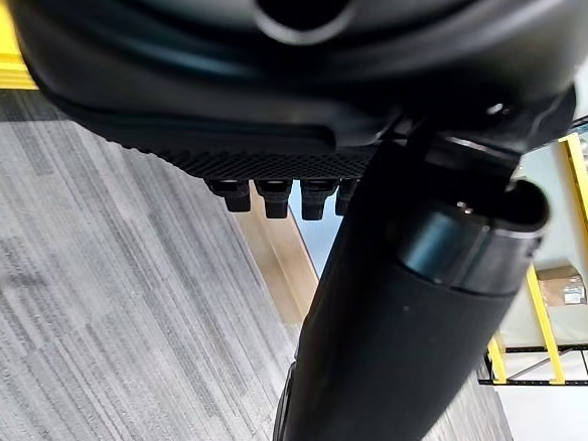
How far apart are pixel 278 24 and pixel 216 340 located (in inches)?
31.34

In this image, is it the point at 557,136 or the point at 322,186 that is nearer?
the point at 557,136

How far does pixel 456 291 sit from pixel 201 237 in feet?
2.62

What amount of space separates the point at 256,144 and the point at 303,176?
4.2 cm

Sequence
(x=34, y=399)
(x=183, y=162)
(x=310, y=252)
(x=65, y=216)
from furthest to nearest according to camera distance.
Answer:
(x=310, y=252)
(x=65, y=216)
(x=34, y=399)
(x=183, y=162)

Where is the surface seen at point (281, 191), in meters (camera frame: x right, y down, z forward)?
(-0.007, -0.016, 0.168)

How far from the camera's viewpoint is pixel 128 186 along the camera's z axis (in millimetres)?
692

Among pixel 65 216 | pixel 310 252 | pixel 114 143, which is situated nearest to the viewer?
pixel 65 216

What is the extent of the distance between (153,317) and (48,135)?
0.41m

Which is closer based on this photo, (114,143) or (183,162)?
(183,162)

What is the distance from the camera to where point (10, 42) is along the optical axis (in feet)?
1.32

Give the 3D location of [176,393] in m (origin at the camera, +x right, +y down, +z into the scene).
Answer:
(-0.250, 0.369, 0.636)

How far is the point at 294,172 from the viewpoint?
0.322ft

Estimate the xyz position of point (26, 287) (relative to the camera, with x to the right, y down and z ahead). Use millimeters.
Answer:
(-445, 112, 507)

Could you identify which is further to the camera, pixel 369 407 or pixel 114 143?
pixel 114 143

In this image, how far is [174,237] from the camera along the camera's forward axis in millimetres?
742

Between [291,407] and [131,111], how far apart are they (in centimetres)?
7.3

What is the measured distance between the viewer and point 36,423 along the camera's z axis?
46.1 cm

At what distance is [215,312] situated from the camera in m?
0.77

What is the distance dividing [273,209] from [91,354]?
0.56 meters

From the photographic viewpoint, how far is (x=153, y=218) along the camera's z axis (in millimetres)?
713

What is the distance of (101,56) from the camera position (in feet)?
0.15

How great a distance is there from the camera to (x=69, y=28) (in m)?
0.04
